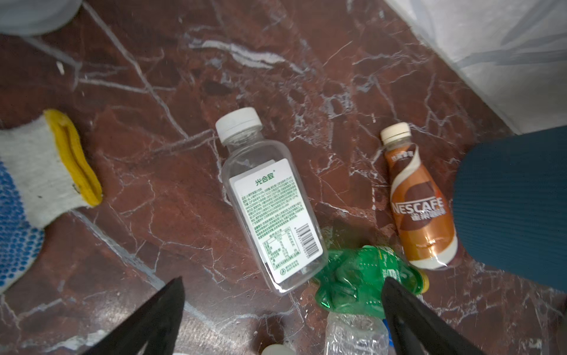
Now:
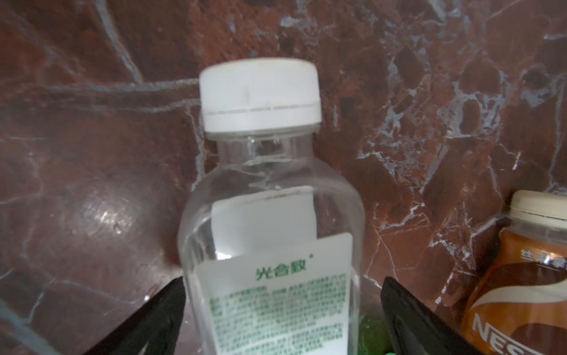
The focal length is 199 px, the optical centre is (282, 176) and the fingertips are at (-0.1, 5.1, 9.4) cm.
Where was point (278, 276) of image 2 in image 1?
[264, 182]
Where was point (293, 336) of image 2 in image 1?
[281, 212]
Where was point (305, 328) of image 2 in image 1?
[285, 207]
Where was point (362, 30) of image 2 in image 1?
[270, 89]
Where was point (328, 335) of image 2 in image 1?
[296, 209]
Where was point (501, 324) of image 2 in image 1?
[399, 198]
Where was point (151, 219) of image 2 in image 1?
[203, 198]
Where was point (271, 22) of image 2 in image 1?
[232, 99]
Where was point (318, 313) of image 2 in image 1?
[287, 198]
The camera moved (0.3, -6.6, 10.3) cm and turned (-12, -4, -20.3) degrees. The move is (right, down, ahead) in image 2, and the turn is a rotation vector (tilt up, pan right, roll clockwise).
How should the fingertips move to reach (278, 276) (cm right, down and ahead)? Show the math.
In image 1: (264, 182)
Lens distortion: small
With the camera's turn undone = (264, 182) rotated by (12, 4, 20.3) degrees = (284, 137)
Disparity in y = 137 - 276 = -139 px
Pixels from centre = 137 - 176 = -39 px
Depth = (focal length × move down - pixels from centre × move ahead) / disparity = (199 × (-6.6) - (-39) × 10.3) / (-139) = (-1313.4 - (-401.7)) / (-139) = -911.7 / (-139) = 6.6 cm
Right of the camera ≈ -0.1 cm
Down from the camera ≈ 3.1 cm
From the fingertips = (right, down, depth) - fingertips = (-0.1, 3.1, 6.6) - (-0.1, 5.1, 9.4) = (0.0, -2.0, -2.8) cm
Would closing now pinch that exact spot? no
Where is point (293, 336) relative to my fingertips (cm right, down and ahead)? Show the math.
In image 1: (281, 212)
Lens distortion: small
With the camera's turn undone = (281, 212) rotated by (12, 4, 20.3) degrees = (290, 171)
Disparity in y = 171 - 336 = -165 px
Pixels from centre = 171 - 176 = -5 px
Depth = (focal length × move down - pixels from centre × move ahead) / disparity = (199 × (-6.6) - (-5) × 10.3) / (-165) = (-1313.4 - (-51.5)) / (-165) = -1261.9 / (-165) = 7.6 cm
Right of the camera ≈ 0.4 cm
Down from the camera ≈ 5.7 cm
From the fingertips = (right, down, depth) - fingertips = (0.4, 5.7, 7.6) - (-0.1, 5.1, 9.4) = (0.5, 0.6, -1.8) cm
Would closing now pinch that exact spot? yes
